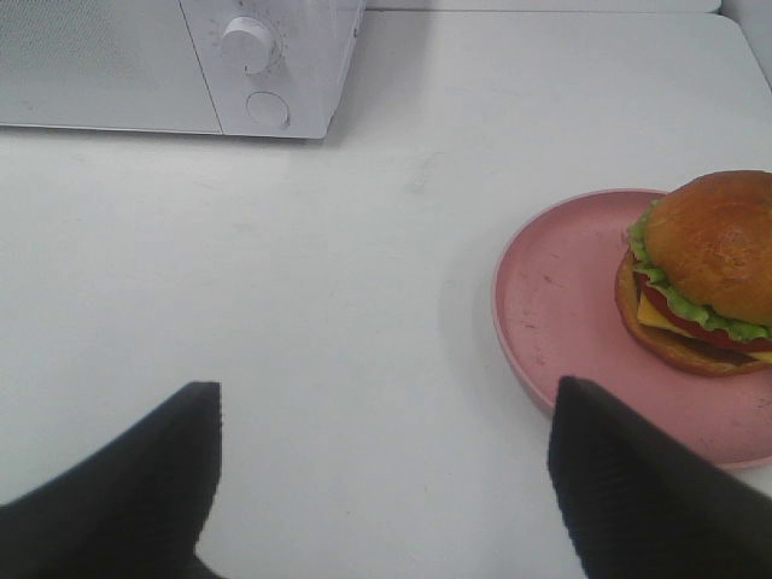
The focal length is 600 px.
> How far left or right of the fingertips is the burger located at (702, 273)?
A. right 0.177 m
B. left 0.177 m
A.
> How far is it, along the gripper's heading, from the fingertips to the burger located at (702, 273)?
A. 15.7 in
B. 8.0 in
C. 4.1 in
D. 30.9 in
B.
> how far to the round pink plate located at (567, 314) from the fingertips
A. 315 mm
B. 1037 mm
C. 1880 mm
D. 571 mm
A.
